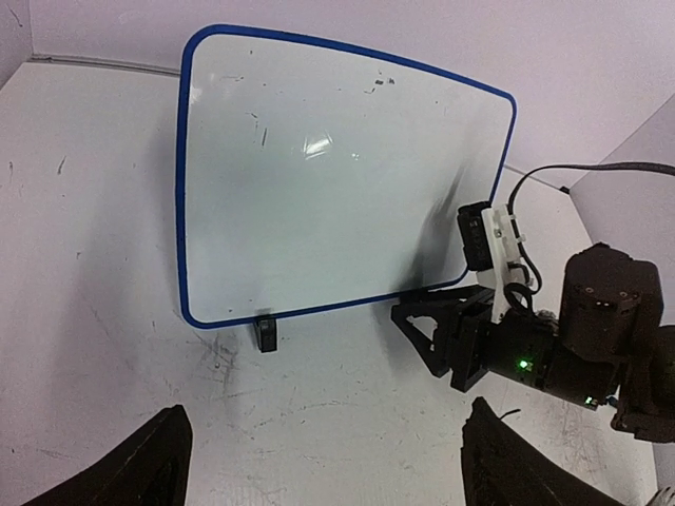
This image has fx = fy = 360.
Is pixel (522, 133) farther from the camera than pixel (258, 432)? Yes
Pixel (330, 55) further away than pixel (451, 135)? No
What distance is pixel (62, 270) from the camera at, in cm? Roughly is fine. 25 cm
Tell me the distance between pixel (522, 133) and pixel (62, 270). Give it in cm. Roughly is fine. 75 cm
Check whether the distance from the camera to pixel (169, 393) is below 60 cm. Yes
